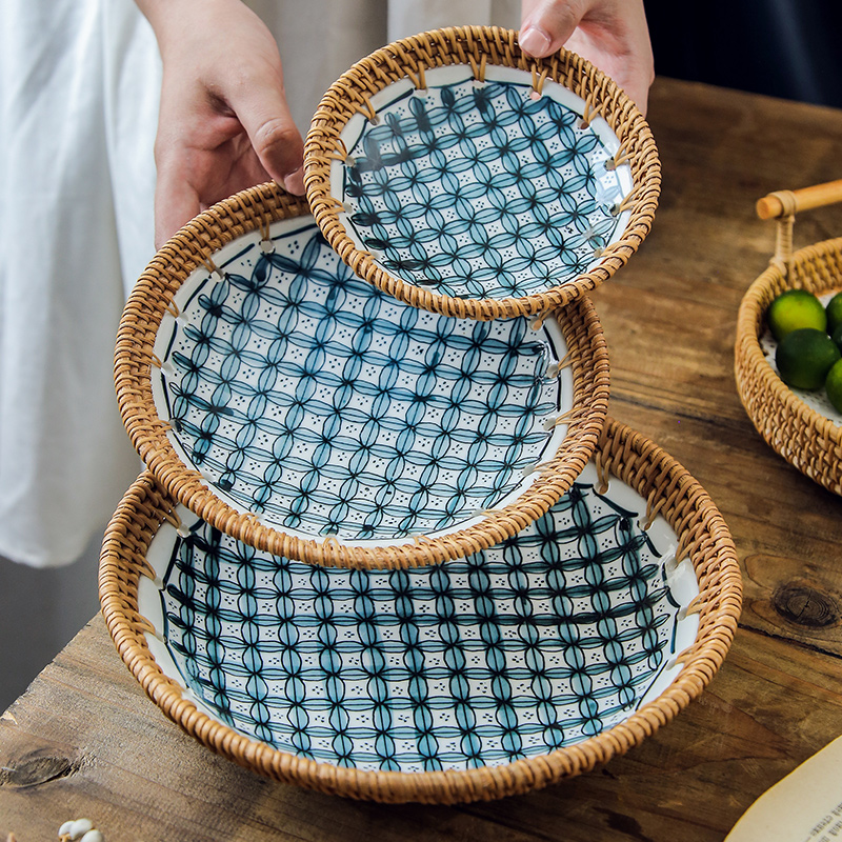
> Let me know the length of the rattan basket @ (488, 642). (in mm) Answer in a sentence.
Taking its longest dimension, the rattan basket @ (488, 642) measures about 259 mm.
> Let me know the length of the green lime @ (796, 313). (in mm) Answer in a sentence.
Taking its longest dimension, the green lime @ (796, 313) measures about 31 mm.
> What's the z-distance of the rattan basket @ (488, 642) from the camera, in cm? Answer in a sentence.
The camera is separated from the rattan basket @ (488, 642) by 59.3 cm.
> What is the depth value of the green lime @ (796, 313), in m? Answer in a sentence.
The z-distance from the camera to the green lime @ (796, 313) is 0.706 m.
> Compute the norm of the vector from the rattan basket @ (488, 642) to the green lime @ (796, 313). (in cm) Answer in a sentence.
The rattan basket @ (488, 642) and the green lime @ (796, 313) sit about 25.7 cm from each other.
